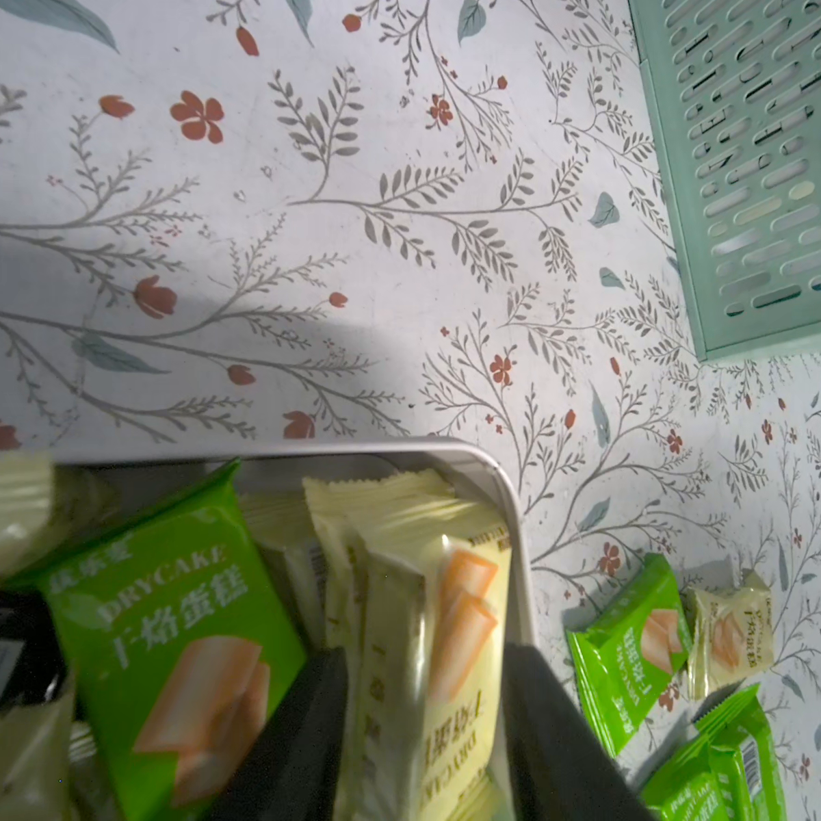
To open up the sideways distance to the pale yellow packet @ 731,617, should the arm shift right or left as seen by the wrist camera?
left
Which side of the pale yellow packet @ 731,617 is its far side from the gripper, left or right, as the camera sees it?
right
